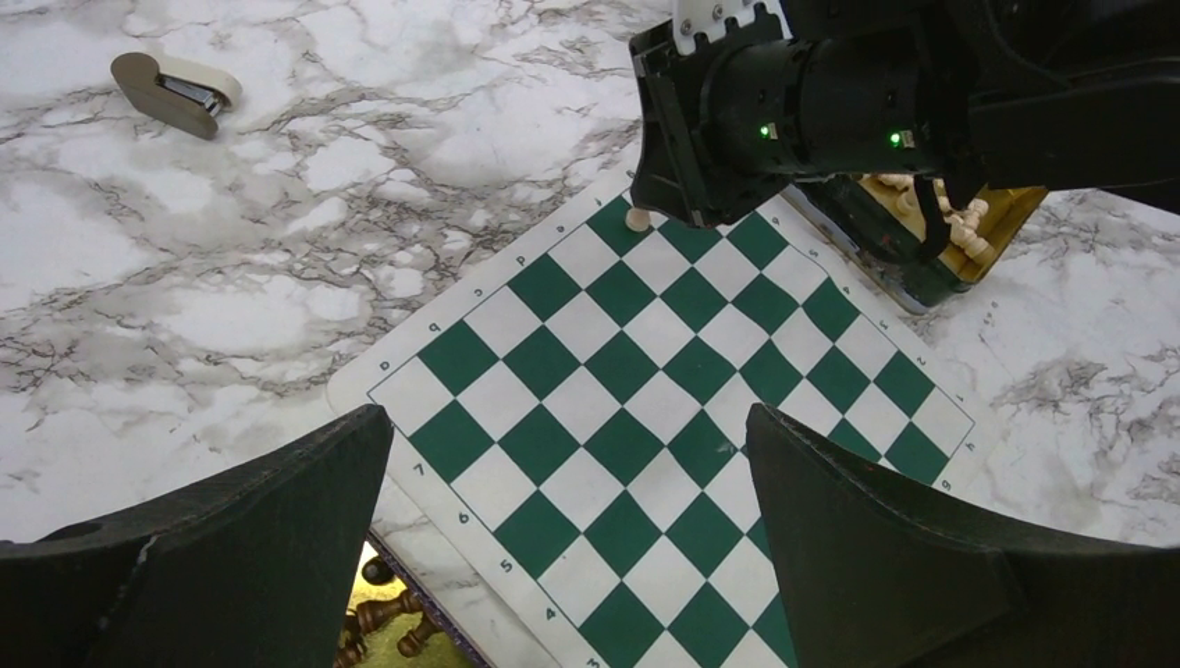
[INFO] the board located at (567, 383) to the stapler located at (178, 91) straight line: 12 in
